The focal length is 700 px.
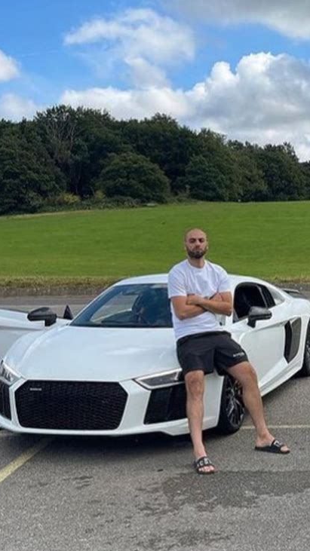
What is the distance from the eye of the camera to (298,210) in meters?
54.8

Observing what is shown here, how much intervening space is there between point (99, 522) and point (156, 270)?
20.7m

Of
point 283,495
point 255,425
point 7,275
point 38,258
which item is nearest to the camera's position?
point 283,495

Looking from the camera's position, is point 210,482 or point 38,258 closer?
point 210,482

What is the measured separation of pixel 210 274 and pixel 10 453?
2026mm

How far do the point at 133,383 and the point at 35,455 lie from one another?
995 mm

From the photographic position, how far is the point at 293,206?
195ft

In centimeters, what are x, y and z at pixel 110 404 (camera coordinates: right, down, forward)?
(-31, 89, 483)

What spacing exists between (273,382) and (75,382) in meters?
2.26

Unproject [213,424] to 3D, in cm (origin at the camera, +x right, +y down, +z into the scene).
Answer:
(44, 112, 525)

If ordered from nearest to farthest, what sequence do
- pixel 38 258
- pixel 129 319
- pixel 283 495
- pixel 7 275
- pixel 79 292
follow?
pixel 283 495, pixel 129 319, pixel 79 292, pixel 7 275, pixel 38 258

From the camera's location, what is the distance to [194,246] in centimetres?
512

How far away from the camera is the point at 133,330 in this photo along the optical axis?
5.75 m

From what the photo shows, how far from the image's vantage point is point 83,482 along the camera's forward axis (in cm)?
458

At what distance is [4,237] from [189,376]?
4123 centimetres

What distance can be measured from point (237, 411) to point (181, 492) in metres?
1.35

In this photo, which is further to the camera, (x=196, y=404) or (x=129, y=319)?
(x=129, y=319)

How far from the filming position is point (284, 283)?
18.9 m

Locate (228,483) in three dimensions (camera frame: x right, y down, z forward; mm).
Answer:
(466, 1325, 4440)

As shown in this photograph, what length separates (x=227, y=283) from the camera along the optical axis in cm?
522

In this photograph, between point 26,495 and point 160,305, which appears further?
point 160,305

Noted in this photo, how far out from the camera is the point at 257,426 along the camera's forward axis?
5.08 m

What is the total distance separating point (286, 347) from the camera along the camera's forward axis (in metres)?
6.77
